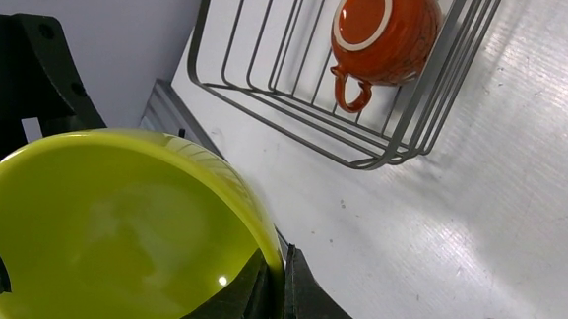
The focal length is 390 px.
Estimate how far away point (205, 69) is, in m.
0.562
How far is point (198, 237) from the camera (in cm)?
17.8
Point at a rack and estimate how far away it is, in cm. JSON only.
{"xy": [260, 55], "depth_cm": 47.9}
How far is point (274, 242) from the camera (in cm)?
12.6
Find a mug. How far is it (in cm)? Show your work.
Pixel: (389, 18)
Endpoints: (332, 43), (433, 43)
Size in pixels = 433 - 332 = 101 px
Physical size ≈ 7.4 cm
Depth = focal length × physical size / size in pixels = 390 × 7.4 / 101 = 28.6 cm
